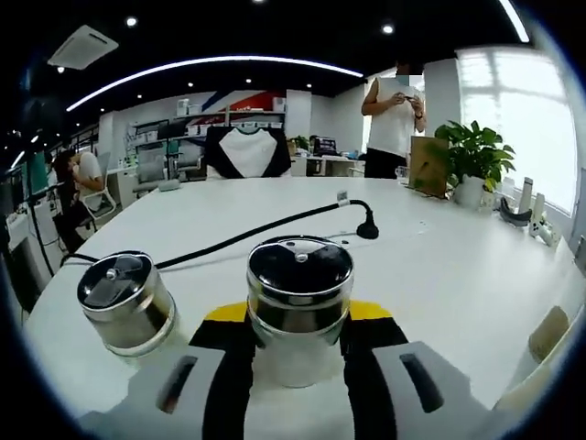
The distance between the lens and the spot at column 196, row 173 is 373.6 cm.
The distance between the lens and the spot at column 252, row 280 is 6.9 cm.
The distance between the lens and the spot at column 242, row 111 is 402.9 cm.
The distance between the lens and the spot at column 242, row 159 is 90.7 cm.
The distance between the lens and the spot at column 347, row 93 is 398.6 cm.
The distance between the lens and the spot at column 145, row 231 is 26.3 cm.
